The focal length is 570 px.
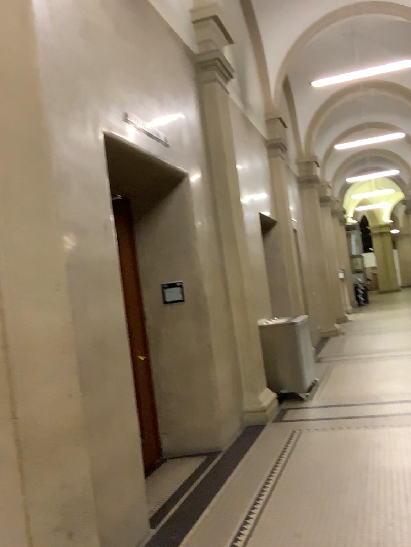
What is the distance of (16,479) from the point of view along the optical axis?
92.8 inches

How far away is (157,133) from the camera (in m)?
4.69

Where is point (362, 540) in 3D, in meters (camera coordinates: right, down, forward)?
(0.88, 1.50, 3.16)

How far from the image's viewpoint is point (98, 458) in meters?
3.23

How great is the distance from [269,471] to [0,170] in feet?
10.3

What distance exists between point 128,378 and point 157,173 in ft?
6.99

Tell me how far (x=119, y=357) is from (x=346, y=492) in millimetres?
1818

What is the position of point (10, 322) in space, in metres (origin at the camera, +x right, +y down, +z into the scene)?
(-0.82, 0.21, 2.41)

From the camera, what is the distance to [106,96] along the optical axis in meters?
4.01

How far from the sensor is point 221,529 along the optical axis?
3575mm

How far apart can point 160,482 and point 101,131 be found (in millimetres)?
2678

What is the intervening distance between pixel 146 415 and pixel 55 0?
3.00 meters

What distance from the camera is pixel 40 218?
2.66 metres

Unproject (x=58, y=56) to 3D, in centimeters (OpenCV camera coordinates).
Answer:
(-88, -131, 341)

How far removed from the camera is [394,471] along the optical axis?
13.6ft

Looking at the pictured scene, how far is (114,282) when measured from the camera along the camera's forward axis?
370cm

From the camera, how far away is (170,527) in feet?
12.2
